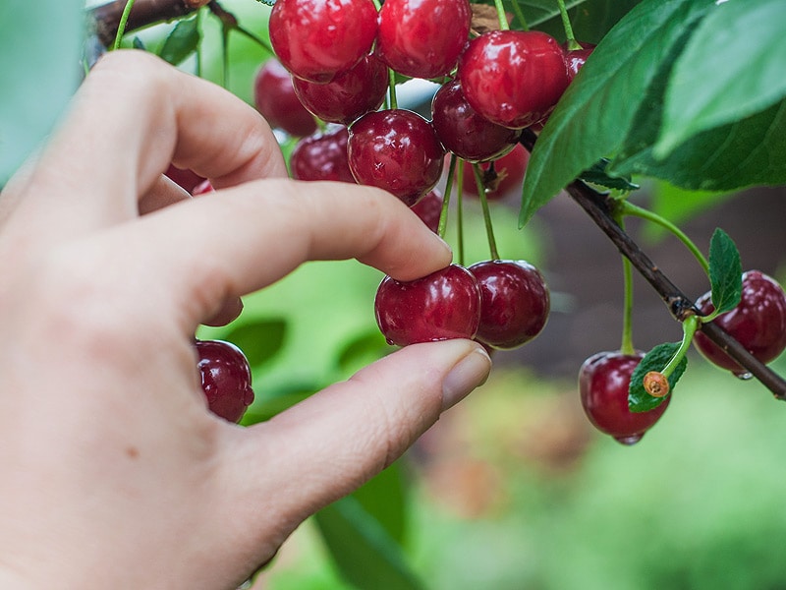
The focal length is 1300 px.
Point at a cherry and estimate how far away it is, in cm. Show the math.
Pixel: (513, 76)
Edges: (458, 77), (567, 76)
Apparent span = √((567 − 458)² + (77 − 76)²) = 109 px
True span ≈ 2.0 cm
Depth = focal length × true span ÷ apparent span = 1300 × 2.0 ÷ 109 = 23.9 cm
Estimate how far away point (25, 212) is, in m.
0.219
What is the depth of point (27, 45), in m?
0.179
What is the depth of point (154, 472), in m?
0.214
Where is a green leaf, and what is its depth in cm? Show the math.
Pixel: (724, 271)
Edges: (721, 229), (727, 311)
Apparent span = √((727 − 721)² + (311 − 229)²) = 82 px
True span ≈ 1.7 cm
Depth = focal length × true span ÷ apparent span = 1300 × 1.7 ÷ 82 = 27.0 cm
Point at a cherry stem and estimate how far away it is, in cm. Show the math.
Pixel: (485, 212)
Edges: (476, 164), (496, 260)
Apparent span = √((496 − 476)² + (260 − 164)²) = 98 px
True span ≈ 2.1 cm
Depth = focal length × true span ÷ apparent span = 1300 × 2.1 ÷ 98 = 27.9 cm
